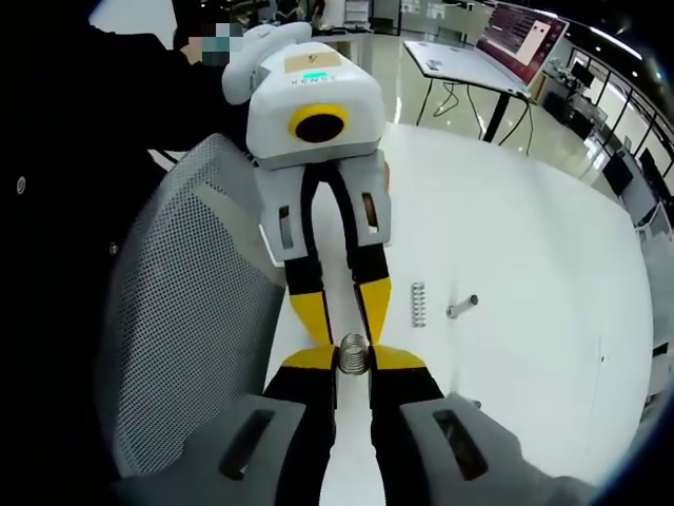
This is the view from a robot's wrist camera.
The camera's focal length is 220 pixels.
Q: Estimate the distance from the camera to pixel (387,152). Use a full sentence.
A: The scene depth at pixel (387,152) is 381 mm.
Q: I'm checking: pixel (339,170) further than 170 mm from the camera? Reply YES or NO.
A: NO
Q: depth from camera for pixel (462,140)
Use a full sentence.
A: The distance from the camera to pixel (462,140) is 402 mm.
